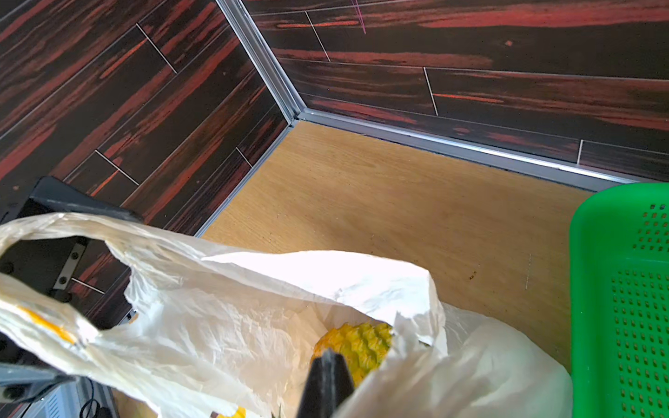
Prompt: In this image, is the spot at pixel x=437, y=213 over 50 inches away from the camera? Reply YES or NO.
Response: NO

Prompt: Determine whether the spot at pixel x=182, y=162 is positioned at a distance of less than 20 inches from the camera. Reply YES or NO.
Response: NO

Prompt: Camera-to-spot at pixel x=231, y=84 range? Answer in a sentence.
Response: Seen from the camera, the spot at pixel x=231, y=84 lies at a depth of 31.1 inches.

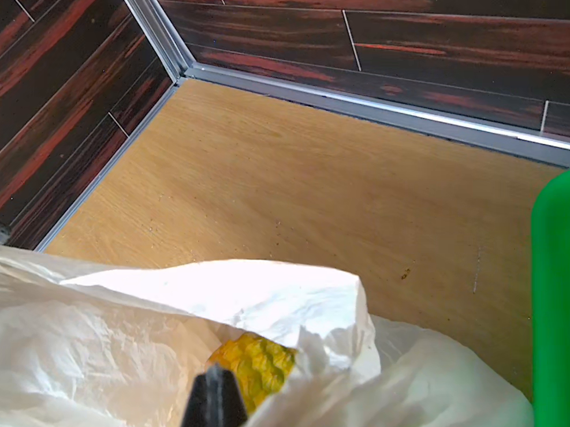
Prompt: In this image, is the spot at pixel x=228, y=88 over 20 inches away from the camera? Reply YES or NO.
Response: YES

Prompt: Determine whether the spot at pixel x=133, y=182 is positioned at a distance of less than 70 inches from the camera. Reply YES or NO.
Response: YES

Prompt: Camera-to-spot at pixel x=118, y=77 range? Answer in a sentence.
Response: Seen from the camera, the spot at pixel x=118, y=77 lies at a depth of 31.0 inches.

